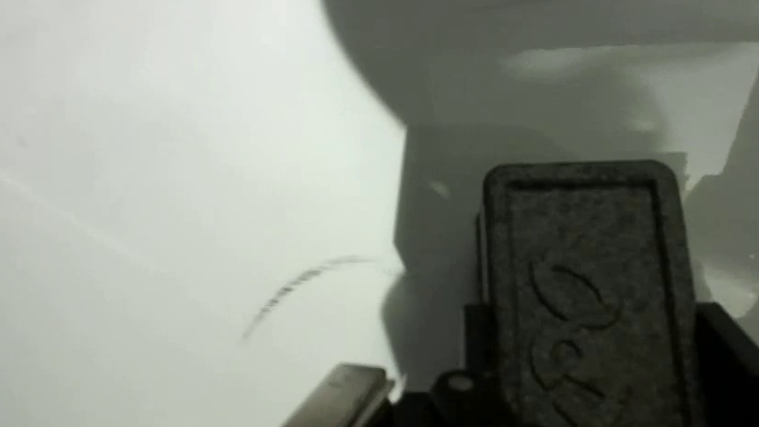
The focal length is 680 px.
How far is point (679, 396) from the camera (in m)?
0.147
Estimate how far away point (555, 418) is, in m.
0.145
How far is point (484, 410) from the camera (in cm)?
11.3
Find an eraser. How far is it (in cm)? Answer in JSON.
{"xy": [593, 259], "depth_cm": 15.9}
